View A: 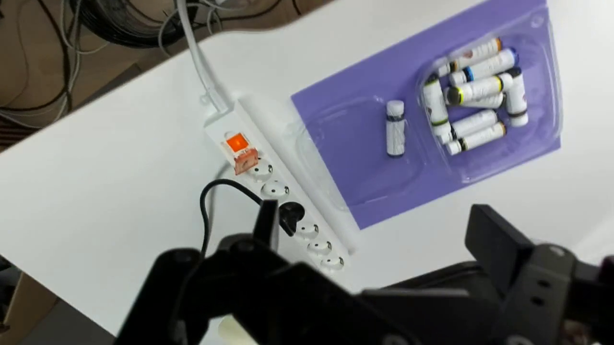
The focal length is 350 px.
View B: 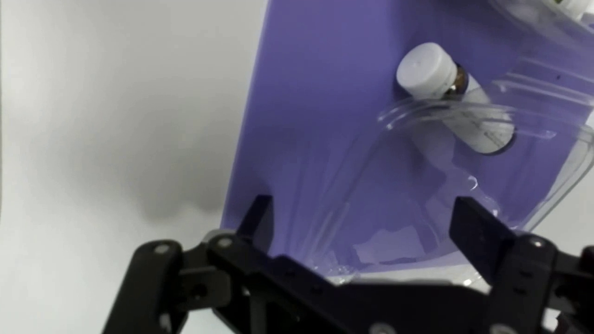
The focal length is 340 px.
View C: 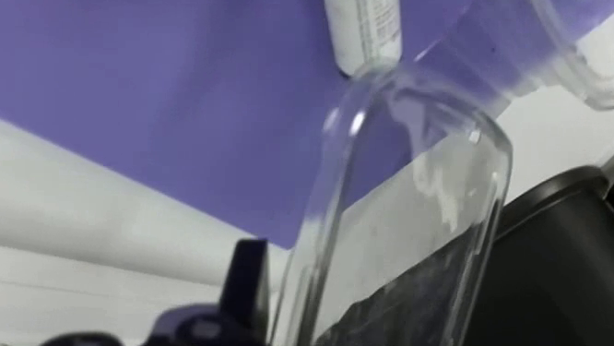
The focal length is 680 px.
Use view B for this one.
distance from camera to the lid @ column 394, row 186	0.193 meters.
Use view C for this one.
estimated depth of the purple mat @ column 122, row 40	0.206 meters.
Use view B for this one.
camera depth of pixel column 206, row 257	0.114 meters.
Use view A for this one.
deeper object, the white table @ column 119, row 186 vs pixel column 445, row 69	The white table @ column 119, row 186.
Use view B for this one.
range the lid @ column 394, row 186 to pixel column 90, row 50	0.155 meters.
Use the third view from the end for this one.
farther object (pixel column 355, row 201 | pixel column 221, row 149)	Pixel column 355, row 201.
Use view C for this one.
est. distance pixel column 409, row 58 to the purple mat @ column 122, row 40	0.123 meters.
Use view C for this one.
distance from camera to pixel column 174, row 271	0.340 meters.
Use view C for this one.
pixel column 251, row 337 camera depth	0.114 meters.
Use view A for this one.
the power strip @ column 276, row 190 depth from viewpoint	0.491 meters.
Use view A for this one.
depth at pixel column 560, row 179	0.572 meters.
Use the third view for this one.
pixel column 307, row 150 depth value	0.303 meters.
